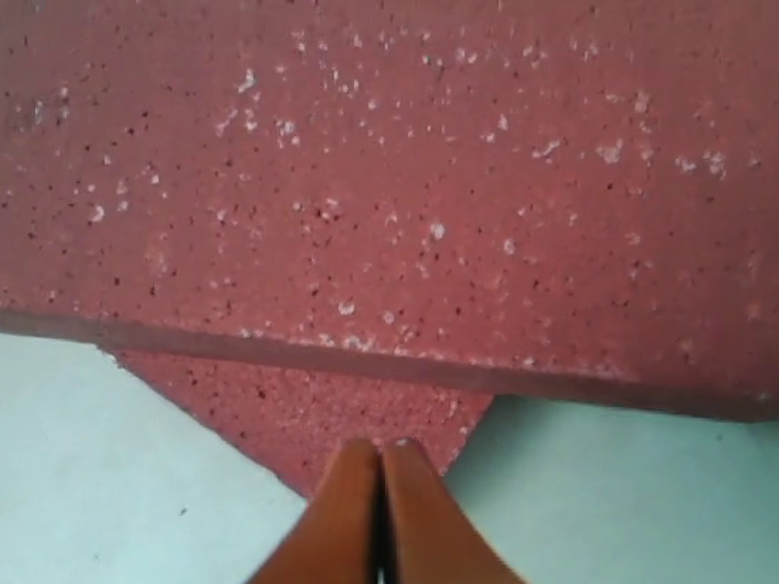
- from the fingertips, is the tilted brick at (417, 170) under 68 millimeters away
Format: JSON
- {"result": false}
